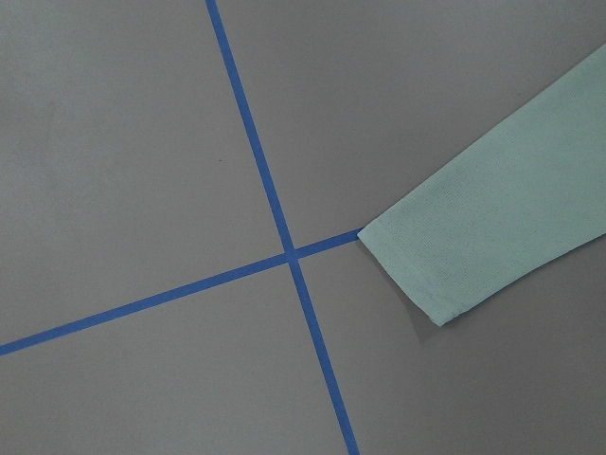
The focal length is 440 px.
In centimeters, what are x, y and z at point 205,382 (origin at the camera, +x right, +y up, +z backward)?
(-9.5, -14.8, -42.9)

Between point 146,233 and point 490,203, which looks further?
point 146,233

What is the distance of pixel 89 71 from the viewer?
1.512ft

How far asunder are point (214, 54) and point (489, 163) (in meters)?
0.29

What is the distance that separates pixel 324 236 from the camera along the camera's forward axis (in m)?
0.43

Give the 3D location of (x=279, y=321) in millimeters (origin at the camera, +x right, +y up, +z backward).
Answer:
(-23, -89, -427)

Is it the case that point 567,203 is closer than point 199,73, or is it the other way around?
point 567,203

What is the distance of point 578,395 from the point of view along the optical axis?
0.40m

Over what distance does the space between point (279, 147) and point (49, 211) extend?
0.25 meters

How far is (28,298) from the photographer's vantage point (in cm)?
45.0

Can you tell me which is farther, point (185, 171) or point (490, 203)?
point (185, 171)

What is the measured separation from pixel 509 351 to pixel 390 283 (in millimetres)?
124

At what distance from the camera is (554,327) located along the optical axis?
40.6 centimetres

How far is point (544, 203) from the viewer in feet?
1.36

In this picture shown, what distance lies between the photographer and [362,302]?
16.62 inches

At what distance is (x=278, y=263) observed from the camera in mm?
431

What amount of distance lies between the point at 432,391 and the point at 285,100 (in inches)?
12.36

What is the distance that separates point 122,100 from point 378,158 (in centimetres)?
26.9

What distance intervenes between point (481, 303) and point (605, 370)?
0.12 m

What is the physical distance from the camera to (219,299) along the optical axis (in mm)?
433

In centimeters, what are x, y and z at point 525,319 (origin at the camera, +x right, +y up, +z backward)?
(20.6, -8.3, -40.8)
